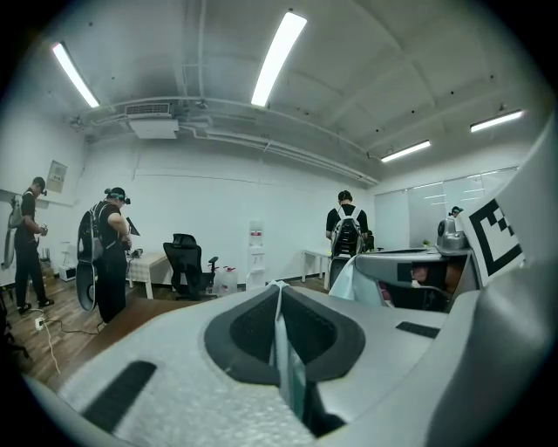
Prompt: Is it pixel (x=370, y=216) or pixel (x=362, y=270) that's farther from the camera? Reply in plain English.
Response: Of pixel (x=370, y=216) and pixel (x=362, y=270), the more remote from the camera is pixel (x=370, y=216).

Prompt: Is it pixel (x=166, y=296) or pixel (x=159, y=175) that's farther from the camera? Reply in plain English.
Response: Of pixel (x=166, y=296) and pixel (x=159, y=175), the more remote from the camera is pixel (x=159, y=175).

Prompt: What distance is pixel (x=159, y=248) from the camera at? Reply in plain English.
Response: In this image, the depth of pixel (x=159, y=248) is roughly 6.0 ft.

Prompt: Tell me the distance between the camera and pixel (x=282, y=212). Reply in plain English.
Response: From the look of it, pixel (x=282, y=212) is 9.0 ft from the camera.

Prompt: Estimate, in the real 3D scene, the distance from pixel (x=159, y=175) to pixel (x=166, y=296). Reply in plain English.
Response: distance from pixel (x=159, y=175) to pixel (x=166, y=296) is roughly 7.0 ft

Prompt: I need to know if pixel (x=263, y=209) is closer than 5 ft to the camera. (yes/no)
Response: no

Prompt: For the log: distance between pixel (x=263, y=209) and pixel (x=362, y=270)? Reply in plain English.
Response: Pixel (x=263, y=209) and pixel (x=362, y=270) sit about 8.2 ft from each other.

